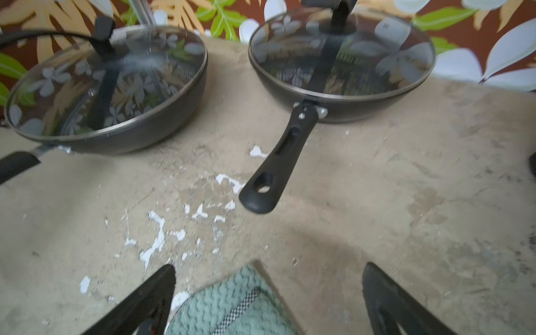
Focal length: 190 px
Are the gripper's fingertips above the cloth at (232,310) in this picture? Yes.
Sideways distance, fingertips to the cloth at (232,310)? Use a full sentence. Measured left/right from the fingertips, the cloth at (232,310) sits 3.7 cm left.
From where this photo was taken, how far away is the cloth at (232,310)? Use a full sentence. The cloth at (232,310) appears at a camera distance of 19.3 cm.
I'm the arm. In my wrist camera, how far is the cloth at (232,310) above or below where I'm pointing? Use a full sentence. For the arm to point straight at the cloth at (232,310), its up/down shift in the gripper's own frame is 12.2 cm down.
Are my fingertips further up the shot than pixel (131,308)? Yes.
